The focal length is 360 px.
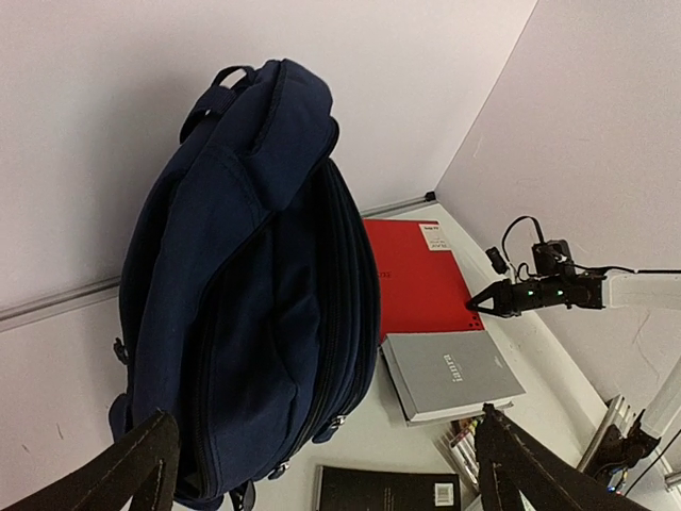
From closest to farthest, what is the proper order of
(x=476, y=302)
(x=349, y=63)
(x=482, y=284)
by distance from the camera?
(x=349, y=63), (x=476, y=302), (x=482, y=284)

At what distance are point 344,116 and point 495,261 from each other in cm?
41.4

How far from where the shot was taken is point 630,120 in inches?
20.29

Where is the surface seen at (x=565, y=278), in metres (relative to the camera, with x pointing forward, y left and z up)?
(0.546, -0.412, -0.052)

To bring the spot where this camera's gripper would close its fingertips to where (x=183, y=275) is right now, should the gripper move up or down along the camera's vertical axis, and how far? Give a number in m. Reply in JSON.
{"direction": "up", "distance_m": 0.041}

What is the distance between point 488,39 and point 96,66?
0.707 m

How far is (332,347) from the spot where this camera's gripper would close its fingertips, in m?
0.084

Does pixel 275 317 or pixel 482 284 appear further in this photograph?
pixel 482 284

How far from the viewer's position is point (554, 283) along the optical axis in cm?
57.0

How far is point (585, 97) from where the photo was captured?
0.580 m

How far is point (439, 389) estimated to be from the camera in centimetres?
50.5

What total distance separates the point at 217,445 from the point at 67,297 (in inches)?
20.79

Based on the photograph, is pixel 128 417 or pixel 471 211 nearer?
pixel 128 417

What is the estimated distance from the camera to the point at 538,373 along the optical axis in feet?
2.139

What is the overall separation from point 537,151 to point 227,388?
81.1cm

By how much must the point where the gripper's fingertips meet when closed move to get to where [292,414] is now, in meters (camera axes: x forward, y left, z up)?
(0.073, 0.020, -0.031)

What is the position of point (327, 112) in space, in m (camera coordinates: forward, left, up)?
(0.196, 0.002, 0.077)

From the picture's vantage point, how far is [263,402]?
0.153m

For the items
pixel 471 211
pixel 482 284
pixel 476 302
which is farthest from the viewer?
pixel 471 211

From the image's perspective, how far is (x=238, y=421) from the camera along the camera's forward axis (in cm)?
14.7

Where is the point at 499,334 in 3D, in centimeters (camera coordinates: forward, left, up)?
(69.6, -35.5, -18.2)

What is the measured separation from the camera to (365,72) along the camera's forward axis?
0.543 meters

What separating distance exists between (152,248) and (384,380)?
0.475 meters

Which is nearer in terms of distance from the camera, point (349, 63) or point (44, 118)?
point (44, 118)

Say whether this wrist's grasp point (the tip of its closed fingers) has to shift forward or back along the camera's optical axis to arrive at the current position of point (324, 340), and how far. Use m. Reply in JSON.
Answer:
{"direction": "forward", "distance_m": 0.085}

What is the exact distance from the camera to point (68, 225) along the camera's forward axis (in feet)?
1.410

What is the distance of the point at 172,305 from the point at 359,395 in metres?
0.127
